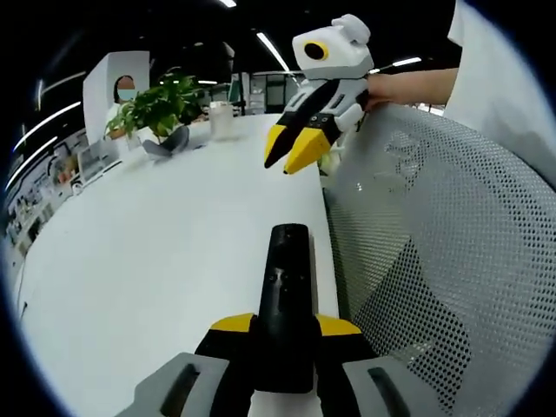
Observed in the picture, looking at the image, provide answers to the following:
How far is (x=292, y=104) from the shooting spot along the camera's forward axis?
181 mm

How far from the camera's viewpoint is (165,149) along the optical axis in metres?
0.439

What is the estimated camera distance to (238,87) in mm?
1303

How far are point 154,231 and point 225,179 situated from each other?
16.2cm

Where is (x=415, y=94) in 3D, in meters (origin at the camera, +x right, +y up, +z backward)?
(0.164, 0.168, -0.146)

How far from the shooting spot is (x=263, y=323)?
0.106m

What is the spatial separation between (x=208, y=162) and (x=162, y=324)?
38.1 cm

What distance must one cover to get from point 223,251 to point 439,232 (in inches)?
8.03

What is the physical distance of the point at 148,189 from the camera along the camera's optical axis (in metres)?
0.309

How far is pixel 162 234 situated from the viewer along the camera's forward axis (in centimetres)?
20.1

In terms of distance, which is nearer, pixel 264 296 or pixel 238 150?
pixel 264 296

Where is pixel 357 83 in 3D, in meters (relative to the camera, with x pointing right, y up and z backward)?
(0.071, 0.145, -0.137)

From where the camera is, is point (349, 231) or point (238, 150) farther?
point (238, 150)

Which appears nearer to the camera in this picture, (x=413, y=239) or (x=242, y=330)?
(x=242, y=330)

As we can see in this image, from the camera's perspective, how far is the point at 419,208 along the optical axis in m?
0.133

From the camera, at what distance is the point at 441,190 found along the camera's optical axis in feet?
0.370

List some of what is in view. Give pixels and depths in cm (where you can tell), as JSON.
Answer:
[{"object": "slim black remote control", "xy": [287, 287], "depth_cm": 12.6}, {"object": "white mesh office chair", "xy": [443, 252]}, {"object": "large white table", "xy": [148, 261], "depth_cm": 16.7}, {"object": "potted green plant", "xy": [156, 109], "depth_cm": 39.0}]

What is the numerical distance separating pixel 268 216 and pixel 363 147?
157 mm
